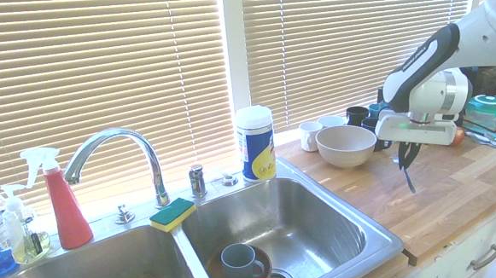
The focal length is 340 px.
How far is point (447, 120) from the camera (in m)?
0.833
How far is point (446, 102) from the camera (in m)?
0.702
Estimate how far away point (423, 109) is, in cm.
71.9
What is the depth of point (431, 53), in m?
0.591
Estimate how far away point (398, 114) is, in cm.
86.2
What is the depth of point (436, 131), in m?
0.867
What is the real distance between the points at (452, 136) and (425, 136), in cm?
6.6
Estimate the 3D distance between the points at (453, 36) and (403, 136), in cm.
37.9
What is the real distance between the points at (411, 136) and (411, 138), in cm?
0.5
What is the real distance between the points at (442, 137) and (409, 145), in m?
0.083
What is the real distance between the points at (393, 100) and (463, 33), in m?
0.201
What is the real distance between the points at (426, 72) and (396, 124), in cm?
27.6
